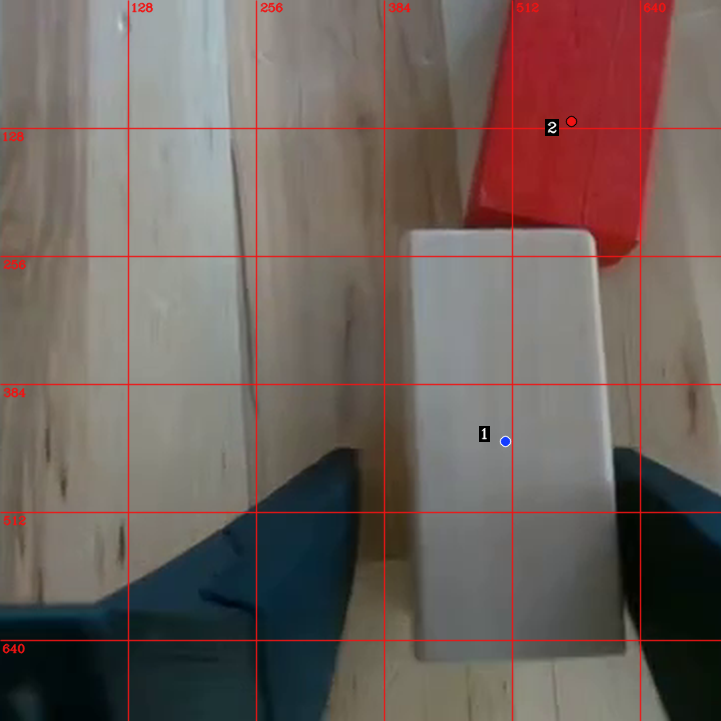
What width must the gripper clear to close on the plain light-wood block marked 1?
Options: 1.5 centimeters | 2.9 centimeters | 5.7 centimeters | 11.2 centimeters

2.9 centimeters

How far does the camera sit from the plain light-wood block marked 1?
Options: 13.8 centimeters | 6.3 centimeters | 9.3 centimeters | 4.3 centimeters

9.3 centimeters

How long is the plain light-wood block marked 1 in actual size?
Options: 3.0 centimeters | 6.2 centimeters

6.2 centimeters

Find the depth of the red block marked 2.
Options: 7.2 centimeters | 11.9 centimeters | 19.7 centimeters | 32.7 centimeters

11.9 centimeters

